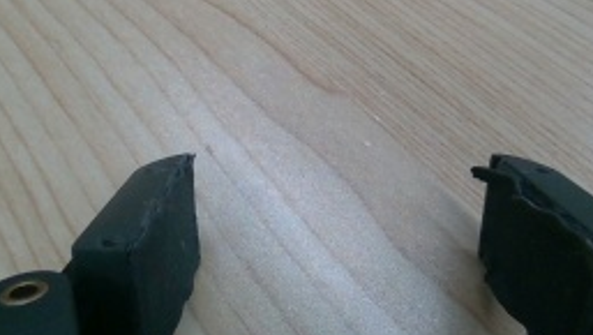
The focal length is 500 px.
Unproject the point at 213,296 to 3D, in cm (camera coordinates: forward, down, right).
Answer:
(10.3, 2.6, -1.7)

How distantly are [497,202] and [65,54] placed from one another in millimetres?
116

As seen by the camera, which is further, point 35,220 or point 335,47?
point 335,47

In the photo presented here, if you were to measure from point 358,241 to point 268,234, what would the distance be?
0.064 ft

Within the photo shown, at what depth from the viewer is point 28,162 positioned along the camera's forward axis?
0.12 meters

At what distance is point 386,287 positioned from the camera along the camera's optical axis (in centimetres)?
10.4

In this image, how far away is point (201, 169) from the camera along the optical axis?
0.12m

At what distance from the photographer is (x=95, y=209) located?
113 mm

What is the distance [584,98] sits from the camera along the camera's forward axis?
12.8 centimetres

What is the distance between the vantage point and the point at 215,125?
124mm

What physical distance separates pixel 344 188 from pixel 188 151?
38mm

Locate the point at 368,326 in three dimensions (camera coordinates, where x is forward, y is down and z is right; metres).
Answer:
(0.100, 0.032, 0.014)

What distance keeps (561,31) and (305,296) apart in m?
0.10

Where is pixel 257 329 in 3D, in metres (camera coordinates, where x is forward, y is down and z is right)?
(0.100, 0.032, -0.008)

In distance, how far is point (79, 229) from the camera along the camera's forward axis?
0.363 ft

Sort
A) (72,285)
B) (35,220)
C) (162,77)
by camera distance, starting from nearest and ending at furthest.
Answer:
(72,285) < (35,220) < (162,77)

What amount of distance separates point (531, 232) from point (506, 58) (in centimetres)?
7.3

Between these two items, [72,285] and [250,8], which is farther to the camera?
[250,8]

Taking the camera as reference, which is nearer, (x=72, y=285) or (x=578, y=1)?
(x=72, y=285)

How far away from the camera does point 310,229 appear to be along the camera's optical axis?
0.362 feet

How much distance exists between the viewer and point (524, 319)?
79 mm

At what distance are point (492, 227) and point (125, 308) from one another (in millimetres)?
61

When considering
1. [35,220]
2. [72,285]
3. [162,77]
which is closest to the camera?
[72,285]
